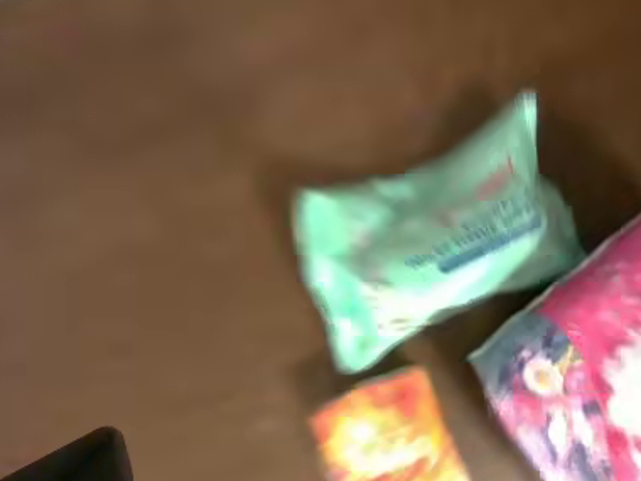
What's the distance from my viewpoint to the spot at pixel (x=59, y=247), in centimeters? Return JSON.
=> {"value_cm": 27.6}
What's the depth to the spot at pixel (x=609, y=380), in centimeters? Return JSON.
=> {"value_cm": 17.9}
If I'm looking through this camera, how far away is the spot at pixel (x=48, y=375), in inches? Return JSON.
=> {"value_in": 10.6}
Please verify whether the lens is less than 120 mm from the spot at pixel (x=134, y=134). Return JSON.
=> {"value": false}
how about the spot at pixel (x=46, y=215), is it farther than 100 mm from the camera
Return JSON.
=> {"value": true}
